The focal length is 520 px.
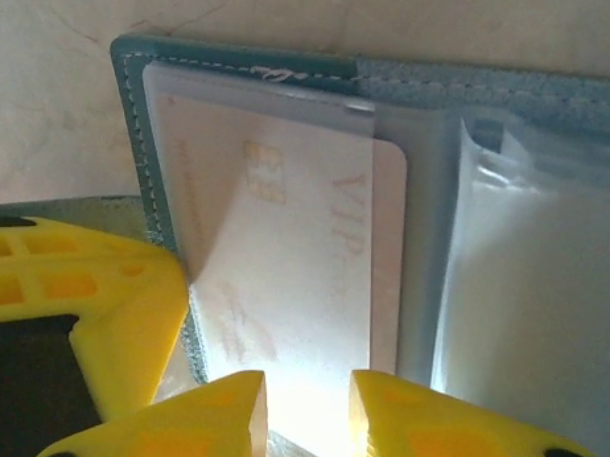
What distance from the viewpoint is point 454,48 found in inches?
2.79

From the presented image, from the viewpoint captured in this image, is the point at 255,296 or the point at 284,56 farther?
the point at 255,296

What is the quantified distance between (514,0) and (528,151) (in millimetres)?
19

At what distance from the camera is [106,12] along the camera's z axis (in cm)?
10.8

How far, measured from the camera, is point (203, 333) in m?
0.135

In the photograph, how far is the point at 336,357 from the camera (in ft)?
0.343

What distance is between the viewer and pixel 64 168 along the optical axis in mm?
150

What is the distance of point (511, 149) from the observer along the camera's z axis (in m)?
0.066

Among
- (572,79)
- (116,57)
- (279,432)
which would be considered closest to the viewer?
(572,79)

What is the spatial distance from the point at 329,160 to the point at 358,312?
0.096ft

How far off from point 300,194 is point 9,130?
11.8 cm

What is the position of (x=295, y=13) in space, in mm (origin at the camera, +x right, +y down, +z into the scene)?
(-2, -35, 83)

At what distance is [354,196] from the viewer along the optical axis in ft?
0.270

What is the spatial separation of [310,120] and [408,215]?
2.1cm

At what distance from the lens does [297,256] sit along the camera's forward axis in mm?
97

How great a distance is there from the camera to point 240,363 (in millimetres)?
130

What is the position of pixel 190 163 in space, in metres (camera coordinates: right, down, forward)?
(-0.023, -0.013, 0.103)

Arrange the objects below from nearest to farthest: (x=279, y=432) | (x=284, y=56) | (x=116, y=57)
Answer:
(x=284, y=56) → (x=116, y=57) → (x=279, y=432)

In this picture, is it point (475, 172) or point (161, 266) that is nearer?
point (475, 172)

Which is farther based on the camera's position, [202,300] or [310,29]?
[202,300]

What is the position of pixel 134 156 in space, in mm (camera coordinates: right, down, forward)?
(-40, -17, 119)

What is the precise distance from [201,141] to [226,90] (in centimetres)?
1.4

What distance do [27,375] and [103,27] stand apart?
7.3 cm
